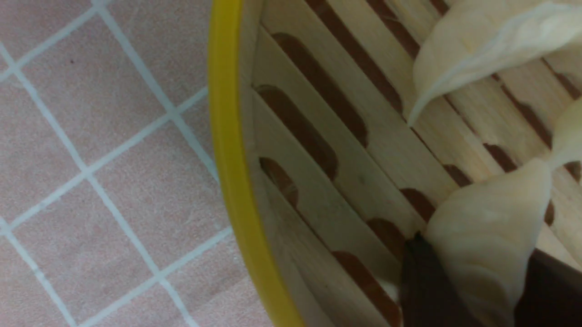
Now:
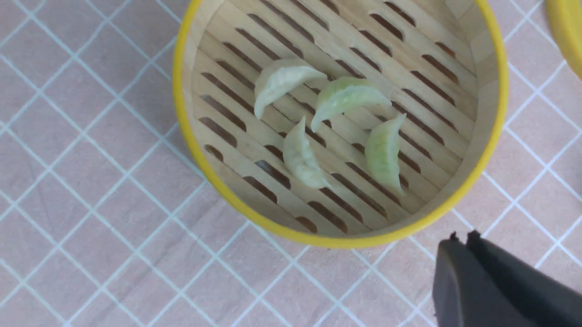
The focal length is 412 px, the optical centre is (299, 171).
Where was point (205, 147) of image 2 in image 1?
[262, 163]
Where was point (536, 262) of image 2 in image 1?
out of view
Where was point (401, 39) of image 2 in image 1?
out of view
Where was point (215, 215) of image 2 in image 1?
[248, 294]
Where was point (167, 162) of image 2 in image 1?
[172, 165]
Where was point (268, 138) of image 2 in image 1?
[416, 174]
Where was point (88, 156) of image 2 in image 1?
[17, 118]
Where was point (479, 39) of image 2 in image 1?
out of view
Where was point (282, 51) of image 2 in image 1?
out of view
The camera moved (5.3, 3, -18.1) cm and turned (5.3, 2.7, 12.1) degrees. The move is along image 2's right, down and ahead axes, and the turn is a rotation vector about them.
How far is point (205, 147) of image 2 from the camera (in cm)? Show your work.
In image 1: (262, 163)
Lens distortion: small
Corrected for the turn = (262, 163) rotated by (-5.3, -2.7, -12.1) degrees = (245, 211)
Shift in y = 211 - 147 = 64 px
Pixels from centre = 211 - 171 = 40 px
Depth = (focal length * move down - pixels from centre * move ahead) / shift = (412 * 3 - 40 * (-18.1)) / 64 = (1236 - (-724)) / 64 = 1960 / 64 = 30.6 cm
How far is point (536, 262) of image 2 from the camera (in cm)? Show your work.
In image 1: out of view, so can't triangulate
Depth: about 33.1 cm
